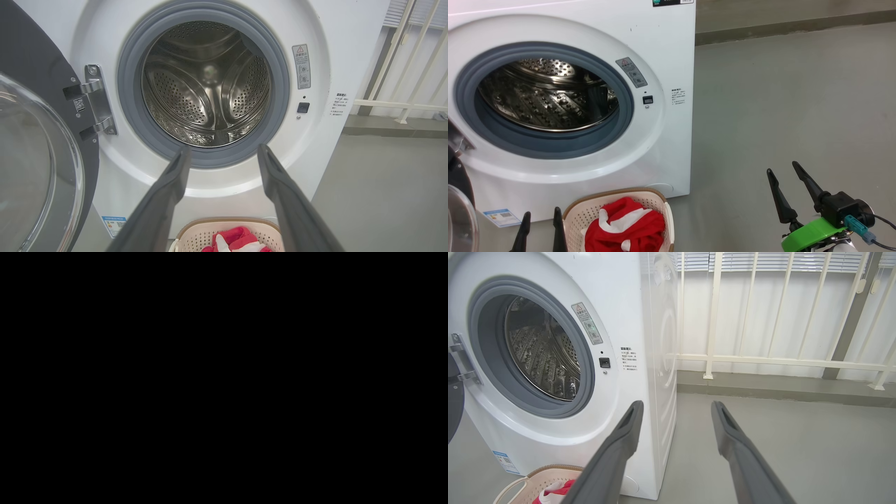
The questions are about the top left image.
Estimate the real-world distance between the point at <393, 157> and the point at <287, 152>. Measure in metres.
Approx. 1.156 m
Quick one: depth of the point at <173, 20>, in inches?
Approx. 10.8 in
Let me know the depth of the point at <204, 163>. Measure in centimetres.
Approx. 42.2 cm
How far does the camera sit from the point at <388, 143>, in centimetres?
Approx. 122.5 cm
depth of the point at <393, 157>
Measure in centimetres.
Approx. 107.5 cm
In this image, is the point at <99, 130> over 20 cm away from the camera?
Yes
